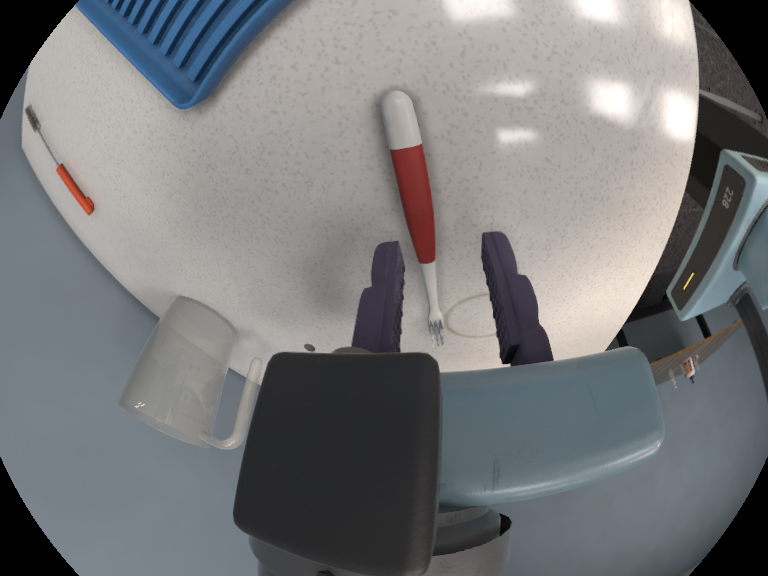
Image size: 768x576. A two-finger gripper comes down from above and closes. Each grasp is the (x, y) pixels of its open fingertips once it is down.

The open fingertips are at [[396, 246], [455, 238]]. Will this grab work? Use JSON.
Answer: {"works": true}

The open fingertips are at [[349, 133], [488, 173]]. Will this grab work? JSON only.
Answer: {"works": false, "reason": "off_balance"}

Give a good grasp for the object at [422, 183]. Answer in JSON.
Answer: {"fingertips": [[395, 251], [454, 246]]}

